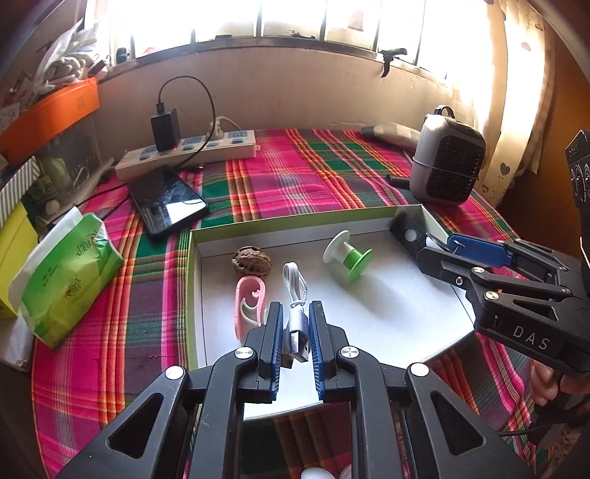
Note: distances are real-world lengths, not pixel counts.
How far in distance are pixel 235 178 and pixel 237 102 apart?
0.257m

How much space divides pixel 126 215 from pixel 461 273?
348mm

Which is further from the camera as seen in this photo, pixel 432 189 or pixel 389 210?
pixel 432 189

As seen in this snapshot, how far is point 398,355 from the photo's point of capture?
15.0 cm

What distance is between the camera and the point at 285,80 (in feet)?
1.294

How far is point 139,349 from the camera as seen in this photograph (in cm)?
13.6

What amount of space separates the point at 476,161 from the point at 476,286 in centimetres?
26.7

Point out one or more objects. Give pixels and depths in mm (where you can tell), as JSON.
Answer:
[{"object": "pink clip", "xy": [249, 306], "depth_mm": 161}, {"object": "coiled white USB cable", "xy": [295, 280]}, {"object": "green tissue pack", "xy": [70, 276]}, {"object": "walnut", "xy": [252, 261], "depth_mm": 170}, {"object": "power strip", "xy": [184, 151], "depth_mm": 309}, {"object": "phone", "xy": [168, 201], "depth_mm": 243}]

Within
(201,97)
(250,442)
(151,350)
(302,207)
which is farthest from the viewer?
(201,97)

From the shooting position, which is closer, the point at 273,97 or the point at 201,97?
the point at 201,97

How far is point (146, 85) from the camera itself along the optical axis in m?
0.304

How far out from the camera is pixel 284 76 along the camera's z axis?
0.387 m

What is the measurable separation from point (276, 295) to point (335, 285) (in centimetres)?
5.0

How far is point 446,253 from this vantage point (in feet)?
0.395

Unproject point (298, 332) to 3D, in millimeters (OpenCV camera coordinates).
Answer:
(2, 42, 110)

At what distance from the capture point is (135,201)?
0.240 meters

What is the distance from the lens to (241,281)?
6.51 inches

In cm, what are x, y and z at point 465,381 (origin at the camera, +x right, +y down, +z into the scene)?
(14.8, 11.3, 12.9)
